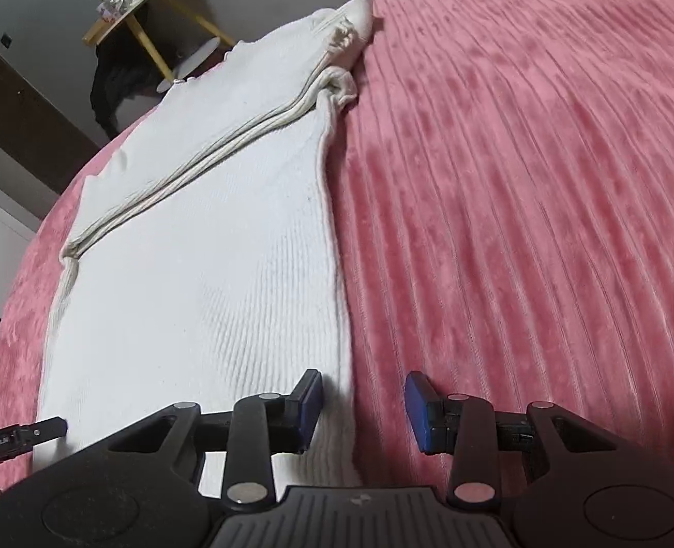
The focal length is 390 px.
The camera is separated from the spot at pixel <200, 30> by 153.3 cm.
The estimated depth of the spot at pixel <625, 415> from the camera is 10.4 cm.
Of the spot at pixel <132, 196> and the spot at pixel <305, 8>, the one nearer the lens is the spot at pixel <132, 196>.
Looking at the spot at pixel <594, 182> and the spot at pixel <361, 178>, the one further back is the spot at pixel <361, 178>.
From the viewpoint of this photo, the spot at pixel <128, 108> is 157.2 cm away.
